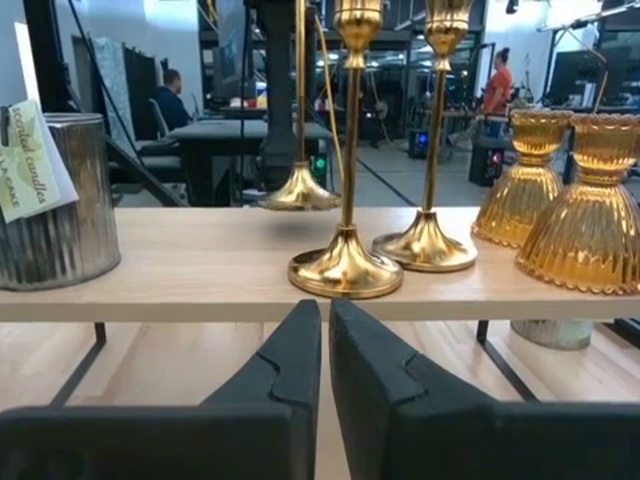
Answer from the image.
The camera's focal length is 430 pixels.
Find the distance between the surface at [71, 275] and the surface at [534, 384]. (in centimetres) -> 39.4
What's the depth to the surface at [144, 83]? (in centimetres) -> 456.1
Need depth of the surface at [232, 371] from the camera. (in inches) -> 15.8
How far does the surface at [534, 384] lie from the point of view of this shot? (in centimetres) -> 41.0
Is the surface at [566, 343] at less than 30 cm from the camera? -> no
